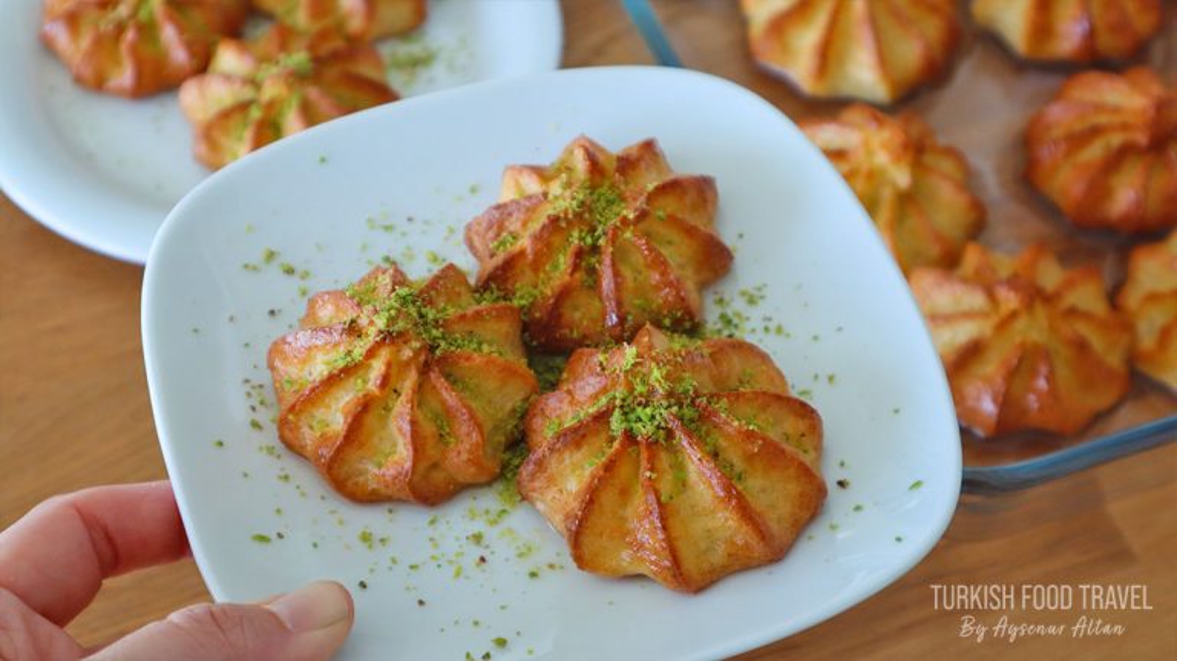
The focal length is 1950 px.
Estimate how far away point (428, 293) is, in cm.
47.8
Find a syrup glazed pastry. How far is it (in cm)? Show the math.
Pixel: (675, 459)
Opposite edges: (531, 450), (819, 468)
Apparent size = √((819 − 531)² + (468 − 450)²) = 289 px
Physical size ≈ 6.8 cm
Distance from the camera = focal length × physical size / apparent size = 1950 × 6.8 / 289 = 45.9 cm
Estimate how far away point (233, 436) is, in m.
0.453
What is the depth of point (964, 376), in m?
0.607
